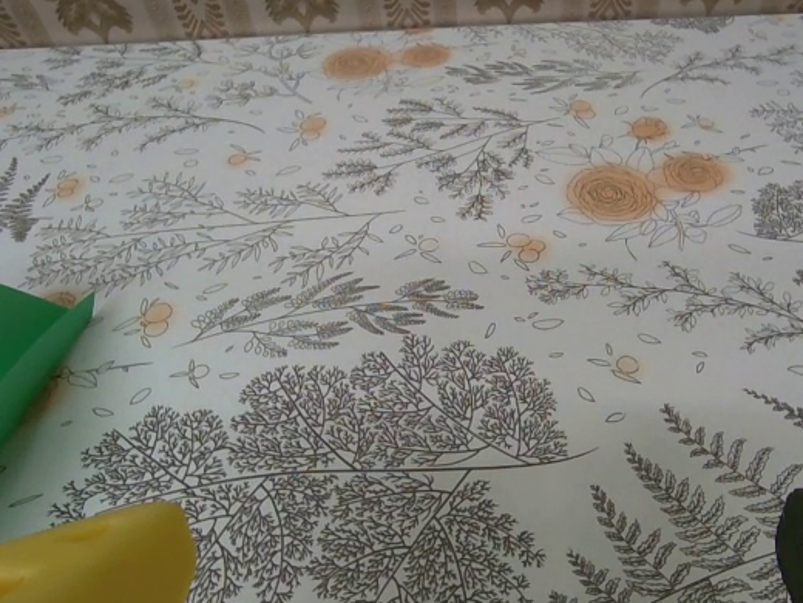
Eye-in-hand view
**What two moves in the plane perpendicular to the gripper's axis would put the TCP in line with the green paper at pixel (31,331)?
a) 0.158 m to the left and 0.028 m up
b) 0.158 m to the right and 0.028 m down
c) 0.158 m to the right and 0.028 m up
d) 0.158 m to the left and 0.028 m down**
d)

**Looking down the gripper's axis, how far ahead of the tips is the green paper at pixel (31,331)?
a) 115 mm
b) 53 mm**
a)

